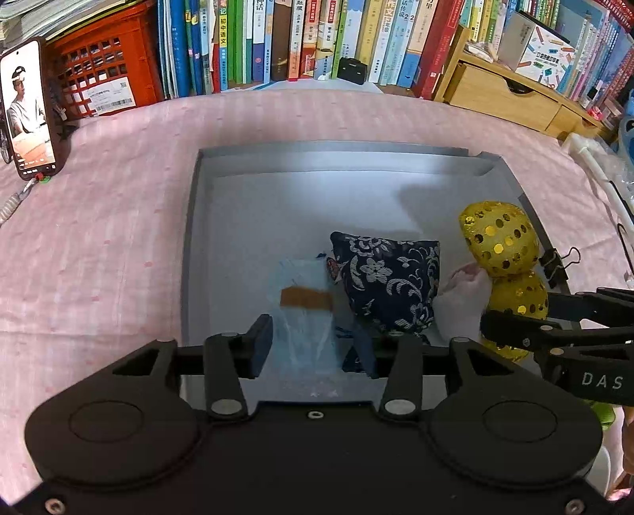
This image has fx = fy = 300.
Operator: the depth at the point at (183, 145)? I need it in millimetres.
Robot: 257 millimetres.
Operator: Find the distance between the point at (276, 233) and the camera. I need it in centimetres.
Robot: 21.5 centimetres.
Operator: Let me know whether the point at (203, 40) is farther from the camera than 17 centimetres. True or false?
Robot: True.
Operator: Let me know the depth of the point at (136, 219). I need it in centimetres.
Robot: 21.1 centimetres.
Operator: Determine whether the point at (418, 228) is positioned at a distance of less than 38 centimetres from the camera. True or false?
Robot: True.
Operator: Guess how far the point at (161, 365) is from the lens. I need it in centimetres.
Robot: 7.3 centimetres.
